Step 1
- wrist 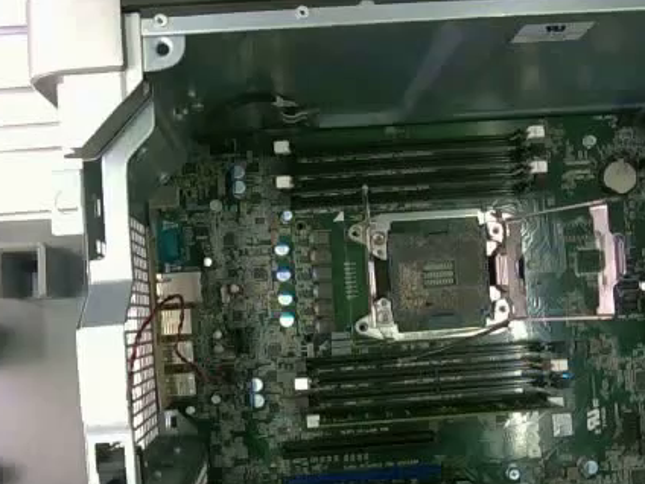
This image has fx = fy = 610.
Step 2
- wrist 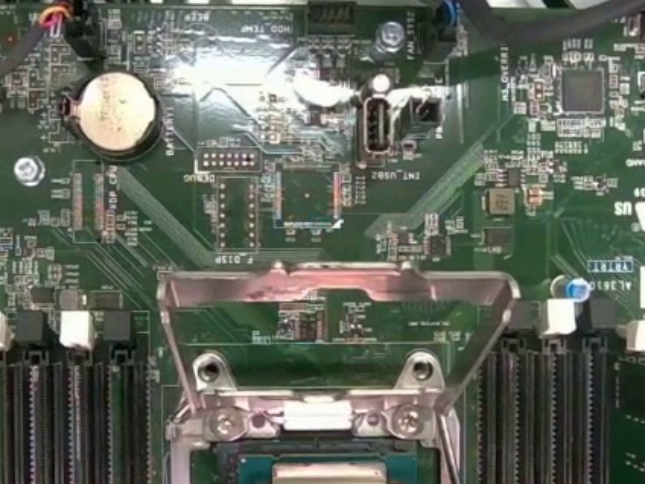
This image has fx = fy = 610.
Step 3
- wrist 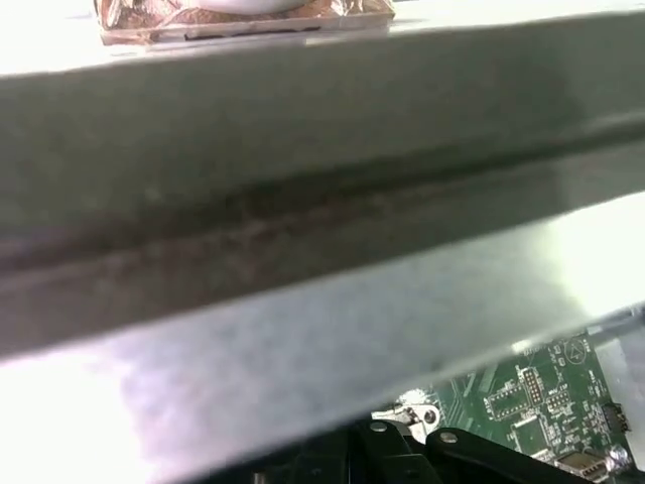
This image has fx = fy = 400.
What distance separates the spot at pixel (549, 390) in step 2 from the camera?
6.3 inches
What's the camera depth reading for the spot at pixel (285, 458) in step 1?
13.3 inches
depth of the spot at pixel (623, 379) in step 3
8.5 inches
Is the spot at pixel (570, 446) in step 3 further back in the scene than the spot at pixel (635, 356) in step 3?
no
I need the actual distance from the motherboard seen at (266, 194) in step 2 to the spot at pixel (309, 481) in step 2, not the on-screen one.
3.0 inches
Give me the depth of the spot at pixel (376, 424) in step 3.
4.5 inches
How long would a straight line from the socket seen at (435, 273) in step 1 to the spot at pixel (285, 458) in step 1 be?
5.5 inches
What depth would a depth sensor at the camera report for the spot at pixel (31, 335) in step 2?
5.4 inches
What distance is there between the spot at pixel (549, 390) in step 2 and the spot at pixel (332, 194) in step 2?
3.1 inches
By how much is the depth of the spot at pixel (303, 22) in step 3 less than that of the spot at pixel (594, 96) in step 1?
5.5 inches
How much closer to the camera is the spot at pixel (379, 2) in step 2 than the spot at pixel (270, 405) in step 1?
6.6 inches
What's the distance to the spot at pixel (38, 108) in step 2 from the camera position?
6.2 inches
